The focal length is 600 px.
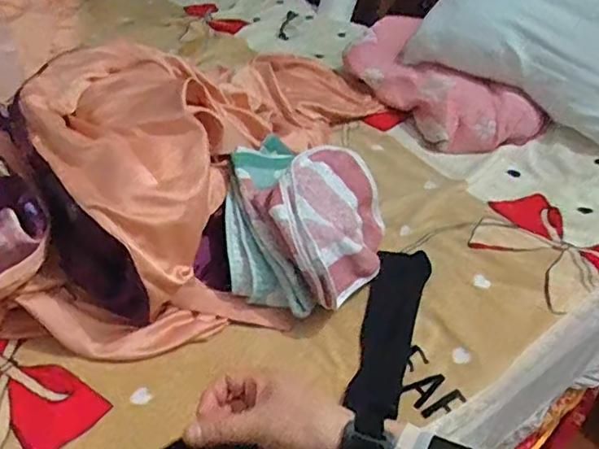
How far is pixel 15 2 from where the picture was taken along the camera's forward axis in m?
1.306

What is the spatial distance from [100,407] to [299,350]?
0.237m

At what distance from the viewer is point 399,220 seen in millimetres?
1016

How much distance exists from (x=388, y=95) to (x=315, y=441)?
85.3 cm

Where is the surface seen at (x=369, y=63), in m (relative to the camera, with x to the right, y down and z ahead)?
(0.135, -0.314, 1.158)

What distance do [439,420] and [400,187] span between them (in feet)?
1.506

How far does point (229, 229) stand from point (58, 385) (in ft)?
0.913

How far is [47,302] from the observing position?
28.19 inches

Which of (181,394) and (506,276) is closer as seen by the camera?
(181,394)

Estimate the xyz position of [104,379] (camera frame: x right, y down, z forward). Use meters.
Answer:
(-0.229, 0.182, 0.698)

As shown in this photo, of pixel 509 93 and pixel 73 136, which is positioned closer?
pixel 73 136

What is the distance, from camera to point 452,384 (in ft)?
2.371

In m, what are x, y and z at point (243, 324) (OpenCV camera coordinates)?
(-0.071, 0.128, 0.757)

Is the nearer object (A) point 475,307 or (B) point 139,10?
(A) point 475,307

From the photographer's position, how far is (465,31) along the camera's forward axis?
1.120 meters

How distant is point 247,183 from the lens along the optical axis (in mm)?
792

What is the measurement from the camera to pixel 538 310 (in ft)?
2.621

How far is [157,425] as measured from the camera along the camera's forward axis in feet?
2.165

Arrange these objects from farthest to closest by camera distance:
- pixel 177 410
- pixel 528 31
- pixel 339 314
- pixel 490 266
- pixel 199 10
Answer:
pixel 199 10 > pixel 528 31 > pixel 490 266 > pixel 339 314 > pixel 177 410

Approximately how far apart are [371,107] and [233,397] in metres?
0.806

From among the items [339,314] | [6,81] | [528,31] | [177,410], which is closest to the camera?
[177,410]

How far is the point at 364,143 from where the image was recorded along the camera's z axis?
1.084 metres

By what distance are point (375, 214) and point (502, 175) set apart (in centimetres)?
29.1
